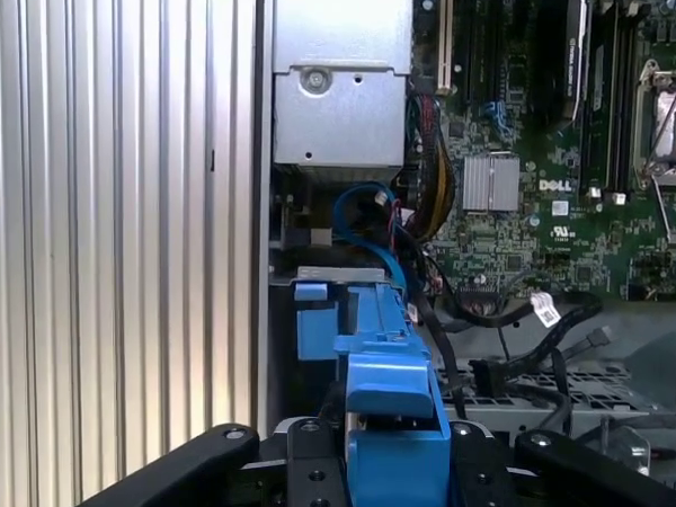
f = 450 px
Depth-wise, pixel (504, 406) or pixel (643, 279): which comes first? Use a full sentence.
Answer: Of pixel (504, 406) and pixel (643, 279), the one in front from the camera's view is pixel (504, 406).
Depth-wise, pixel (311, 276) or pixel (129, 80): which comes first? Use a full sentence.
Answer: Of pixel (311, 276) and pixel (129, 80), the one in front from the camera's view is pixel (311, 276).
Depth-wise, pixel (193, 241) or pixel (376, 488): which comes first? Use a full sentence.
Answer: Of pixel (193, 241) and pixel (376, 488), the one in front from the camera's view is pixel (376, 488).
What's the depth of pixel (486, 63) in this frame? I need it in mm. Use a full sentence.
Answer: Along the camera's viewing axis, pixel (486, 63) is 350 mm out.
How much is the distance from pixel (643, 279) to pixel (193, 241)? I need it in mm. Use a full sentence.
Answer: The 3D distance between pixel (643, 279) and pixel (193, 241) comes to 377 mm.
